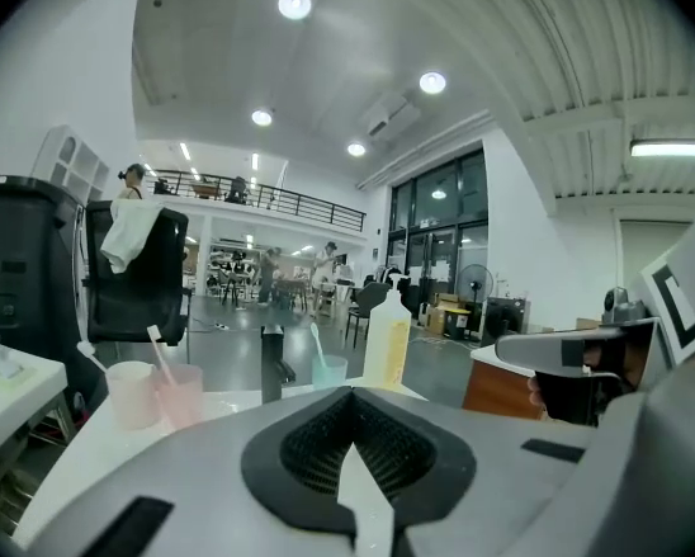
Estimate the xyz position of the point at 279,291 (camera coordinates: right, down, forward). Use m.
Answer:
(-1.712, 0.307, 4.670)

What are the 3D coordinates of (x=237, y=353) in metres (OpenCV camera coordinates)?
(-1.064, 0.708, 1.618)

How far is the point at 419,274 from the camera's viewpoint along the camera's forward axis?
5103 mm

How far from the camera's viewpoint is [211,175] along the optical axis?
15.156 feet

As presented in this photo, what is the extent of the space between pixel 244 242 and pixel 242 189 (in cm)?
164.5

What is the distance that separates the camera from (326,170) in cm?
634.0

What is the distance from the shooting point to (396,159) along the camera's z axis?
5.196m

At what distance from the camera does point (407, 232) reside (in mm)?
5586

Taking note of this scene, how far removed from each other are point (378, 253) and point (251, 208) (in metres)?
4.161

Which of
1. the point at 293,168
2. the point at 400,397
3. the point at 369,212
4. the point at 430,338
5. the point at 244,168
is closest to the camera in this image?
the point at 400,397

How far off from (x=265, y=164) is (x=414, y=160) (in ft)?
14.820

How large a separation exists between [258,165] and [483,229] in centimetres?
652.4

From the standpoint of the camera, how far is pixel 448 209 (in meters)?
4.539

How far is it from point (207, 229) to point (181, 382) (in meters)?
5.881

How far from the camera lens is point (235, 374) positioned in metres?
1.225

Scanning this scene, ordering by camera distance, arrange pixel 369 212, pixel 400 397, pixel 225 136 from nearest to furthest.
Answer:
pixel 400 397 → pixel 225 136 → pixel 369 212

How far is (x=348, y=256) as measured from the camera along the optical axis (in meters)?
7.144

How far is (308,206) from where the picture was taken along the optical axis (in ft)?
20.189

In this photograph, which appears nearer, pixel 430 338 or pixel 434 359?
pixel 434 359

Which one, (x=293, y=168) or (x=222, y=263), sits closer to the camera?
(x=222, y=263)

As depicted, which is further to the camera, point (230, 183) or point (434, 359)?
point (230, 183)

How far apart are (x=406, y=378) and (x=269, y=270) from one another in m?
4.092

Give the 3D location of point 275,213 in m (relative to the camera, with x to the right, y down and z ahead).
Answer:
(-2.171, -1.993, 5.547)
